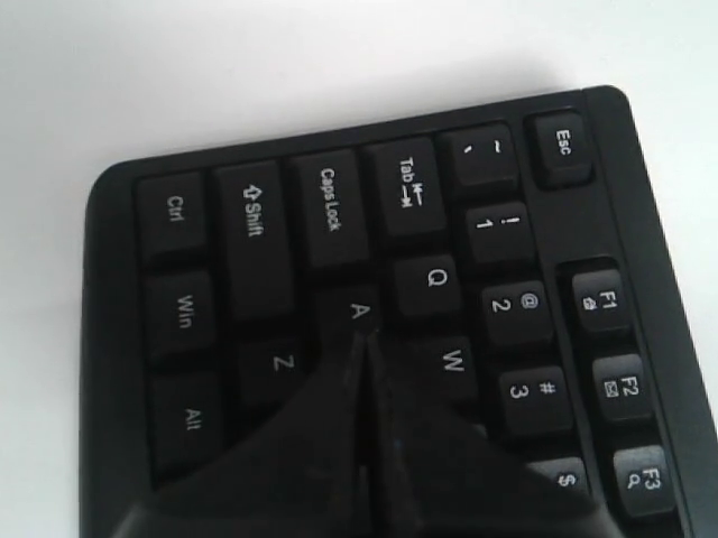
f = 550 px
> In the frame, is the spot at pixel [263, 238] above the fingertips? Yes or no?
Yes.
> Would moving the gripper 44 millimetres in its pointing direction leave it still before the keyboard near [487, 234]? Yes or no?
No.
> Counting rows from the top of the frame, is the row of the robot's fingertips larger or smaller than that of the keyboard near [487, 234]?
The row number is larger for the robot's fingertips.
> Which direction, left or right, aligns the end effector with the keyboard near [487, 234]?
I'd say right.
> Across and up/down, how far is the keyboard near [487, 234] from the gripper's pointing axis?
It's 29 millimetres right and 31 millimetres up in the gripper's frame.
